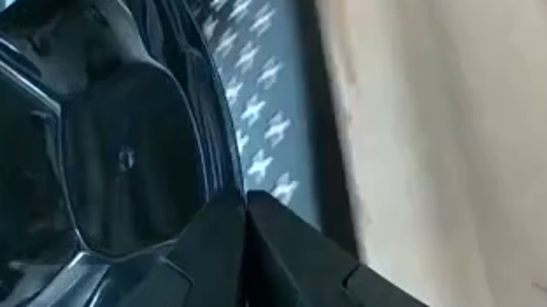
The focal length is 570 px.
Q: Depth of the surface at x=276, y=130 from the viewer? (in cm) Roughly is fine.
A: About 15 centimetres.
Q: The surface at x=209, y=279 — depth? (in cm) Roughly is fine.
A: It's roughly 7 centimetres from the lens.
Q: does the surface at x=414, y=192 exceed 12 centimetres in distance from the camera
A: Yes.
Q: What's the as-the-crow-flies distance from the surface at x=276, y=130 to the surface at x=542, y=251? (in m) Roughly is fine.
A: About 0.14 metres.
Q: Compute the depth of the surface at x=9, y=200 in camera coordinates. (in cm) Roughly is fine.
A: The surface at x=9, y=200 sits about 16 centimetres away.
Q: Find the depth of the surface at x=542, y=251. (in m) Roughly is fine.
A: It's about 0.23 metres away.
